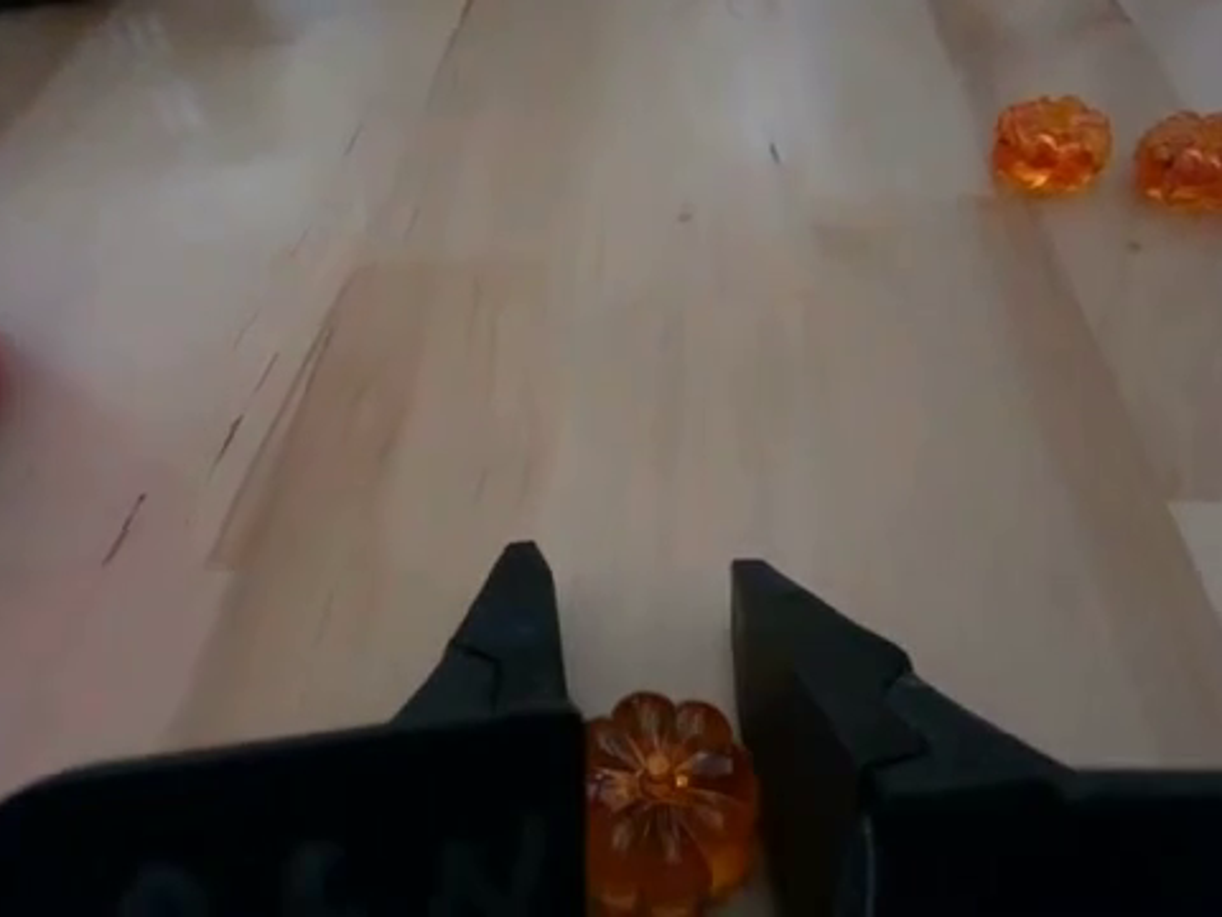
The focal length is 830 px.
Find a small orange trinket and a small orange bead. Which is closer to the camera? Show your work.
Small orange trinket: pixel (673, 798), depth ≈ 8.8 cm
Small orange bead: pixel (1052, 131), depth ≈ 16.7 cm
Depths: 8.8 < 16.7
Answer: small orange trinket
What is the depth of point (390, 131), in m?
0.197
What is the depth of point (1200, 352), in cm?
13.7
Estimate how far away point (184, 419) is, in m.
0.141
